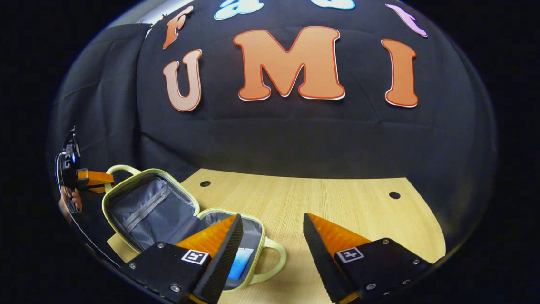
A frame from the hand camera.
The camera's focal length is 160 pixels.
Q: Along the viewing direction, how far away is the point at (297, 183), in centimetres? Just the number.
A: 65.1
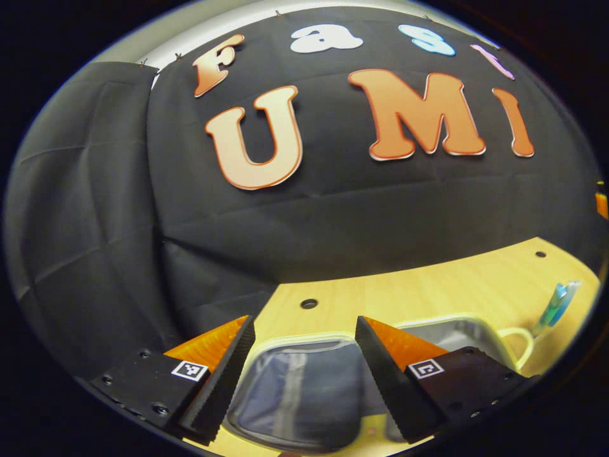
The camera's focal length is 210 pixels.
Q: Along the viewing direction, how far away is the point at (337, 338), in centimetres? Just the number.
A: 35.3
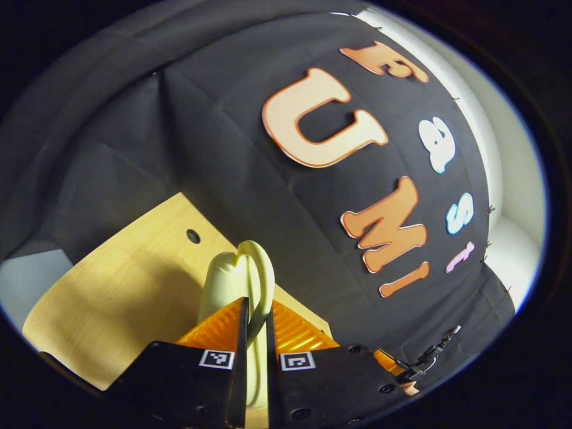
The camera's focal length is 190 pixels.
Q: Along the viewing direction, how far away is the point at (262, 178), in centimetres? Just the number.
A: 60.4
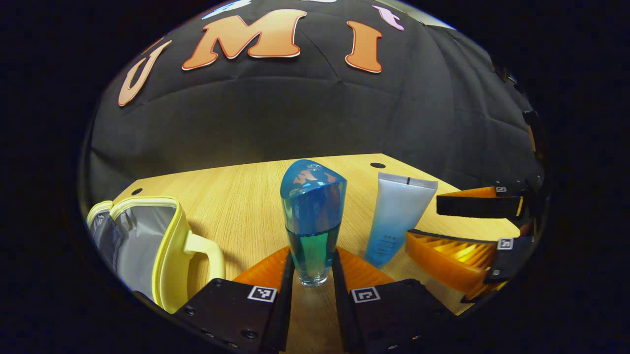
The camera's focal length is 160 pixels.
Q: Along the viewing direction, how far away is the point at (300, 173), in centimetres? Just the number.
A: 8.4
